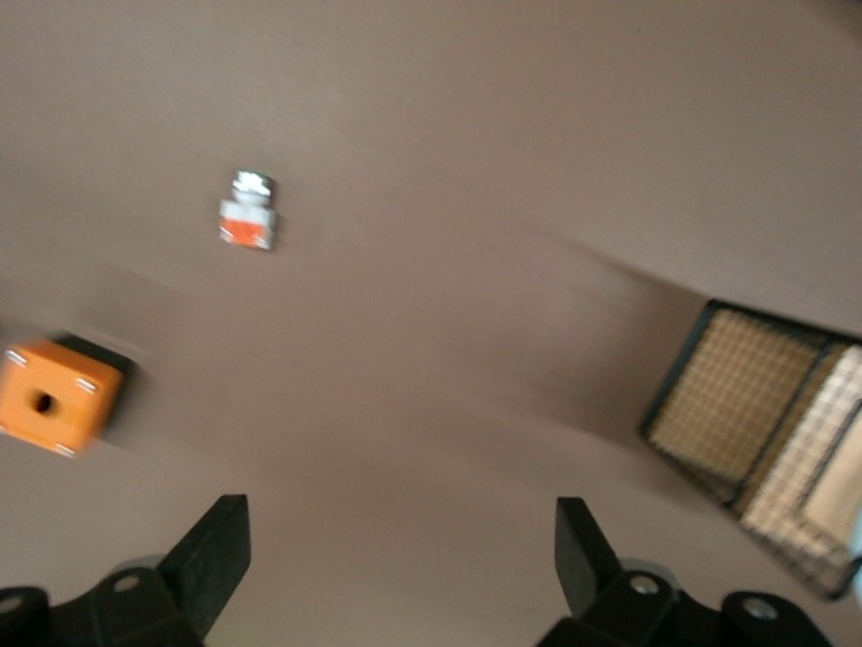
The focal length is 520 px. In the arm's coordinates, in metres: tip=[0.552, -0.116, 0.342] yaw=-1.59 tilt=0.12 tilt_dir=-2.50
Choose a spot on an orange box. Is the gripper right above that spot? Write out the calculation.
Orange box: at (61, 383)
Spot straight below the gripper: (398, 329)
Error right in the image ≈ -0.284 m
Error up in the image ≈ -0.025 m
Image right, in the arm's axes = (cos(yaw), sin(yaw)) = (cos(-1.59), sin(-1.59)) = (-0.019, -1.000)
Image up, in the arm's axes = (-sin(yaw), cos(yaw)) = (1.000, -0.019)
Move = error right × image right + error up × image up = -0.284 × (-0.019, -1.000) + (-0.025) × (1.000, -0.019) = (-0.020, 0.284) m
New position = tip + move = (0.552, -0.116) + (-0.020, 0.284) = (0.532, 0.168) m
Distance to move = √((-0.020)² + 0.284²) = 0.285 m
Lined up (within 0.02 m)? 0.285 ≥ 0.02, so no
